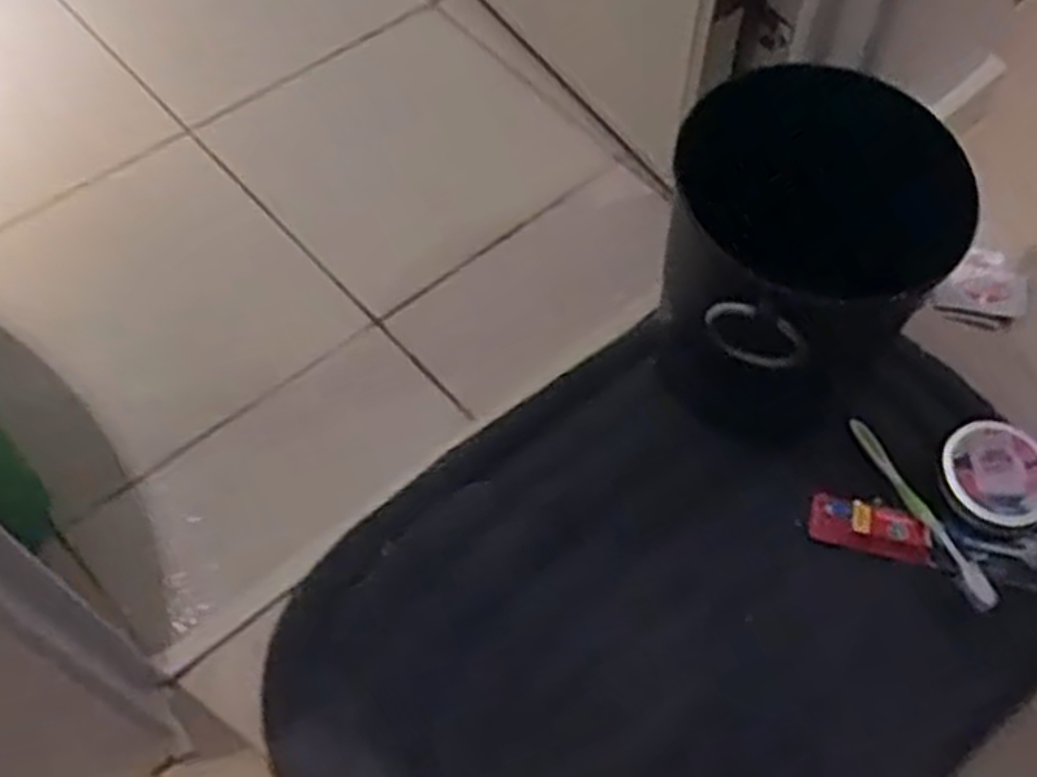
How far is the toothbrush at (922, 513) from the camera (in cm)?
82.5
